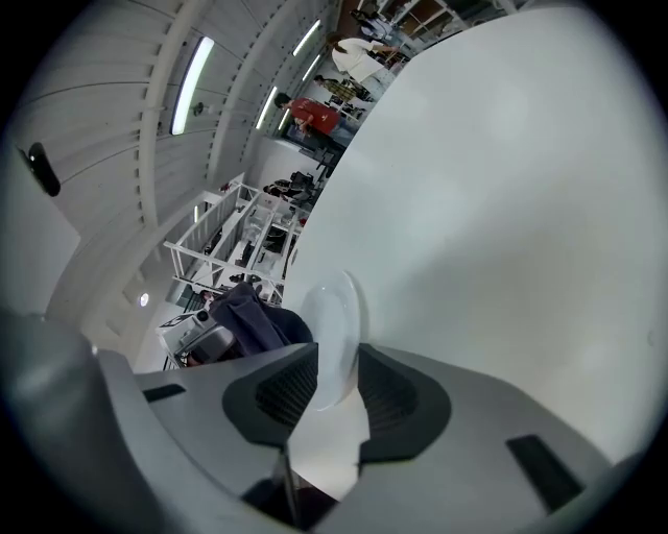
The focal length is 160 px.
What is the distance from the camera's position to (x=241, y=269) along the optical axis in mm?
1636

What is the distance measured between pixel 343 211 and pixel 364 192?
0.059 m

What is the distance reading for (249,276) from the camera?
1.844m

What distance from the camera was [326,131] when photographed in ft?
6.022

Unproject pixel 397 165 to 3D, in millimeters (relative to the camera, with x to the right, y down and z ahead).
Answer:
(81, -137, 182)

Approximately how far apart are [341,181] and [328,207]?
0.068 meters

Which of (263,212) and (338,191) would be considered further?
(263,212)

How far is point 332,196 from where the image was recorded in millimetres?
368

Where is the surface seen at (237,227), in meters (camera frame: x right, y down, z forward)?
(-1.513, -0.602, 2.137)

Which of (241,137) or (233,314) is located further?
(241,137)

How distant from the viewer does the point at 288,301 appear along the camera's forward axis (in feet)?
1.472

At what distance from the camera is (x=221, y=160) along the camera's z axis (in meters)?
2.943

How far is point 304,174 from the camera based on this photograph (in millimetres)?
5701

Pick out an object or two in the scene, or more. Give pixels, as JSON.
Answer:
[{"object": "plate", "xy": [331, 323]}]

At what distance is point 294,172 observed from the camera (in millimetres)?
5630

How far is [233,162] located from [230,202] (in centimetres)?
229.8

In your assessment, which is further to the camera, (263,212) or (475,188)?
(263,212)

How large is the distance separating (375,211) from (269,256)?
2.086 meters
